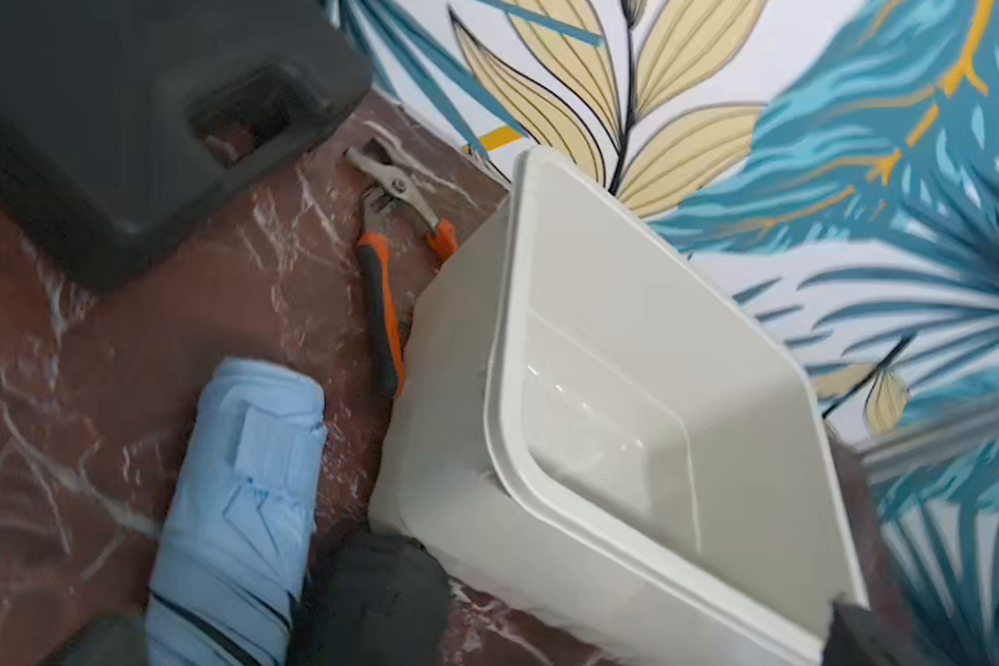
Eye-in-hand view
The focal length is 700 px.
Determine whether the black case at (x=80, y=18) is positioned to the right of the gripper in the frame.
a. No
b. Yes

a.

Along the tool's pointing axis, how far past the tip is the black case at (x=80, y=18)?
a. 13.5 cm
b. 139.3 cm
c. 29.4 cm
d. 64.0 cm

c.

